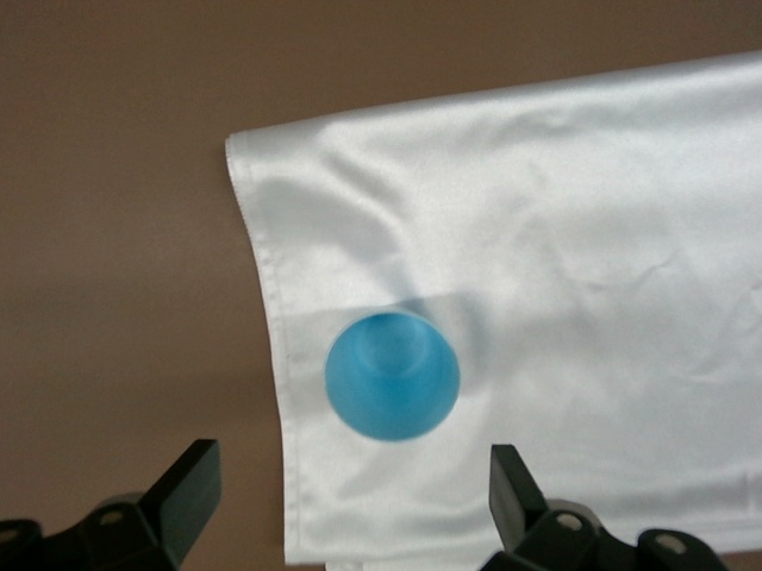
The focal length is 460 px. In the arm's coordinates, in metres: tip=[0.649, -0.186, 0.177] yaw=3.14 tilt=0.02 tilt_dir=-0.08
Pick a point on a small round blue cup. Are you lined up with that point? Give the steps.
Small round blue cup: at (393, 375)
Where the gripper would land: (376, 355)
Error right in the image ≈ 0.011 m
Error up in the image ≈ -0.015 m
Image right, in the arm's axes = (cos(yaw), sin(yaw)) = (cos(3.14), sin(3.14)) = (-1.000, 0.002)
Image up, in the arm's axes = (-sin(yaw), cos(yaw)) = (-0.002, -1.000)
Move = error right × image right + error up × image up = 0.011 × (-1.000, 0.002) + (-0.015) × (-0.002, -1.000) = (-0.011, 0.015) m
Target = tip + move = (0.649, -0.186) + (-0.011, 0.015) = (0.638, -0.171) m
Length of the move = √((-0.011)² + 0.015²) = 0.019 m
Lined up (within 0.02 m)? 0.019 < 0.02, so yes
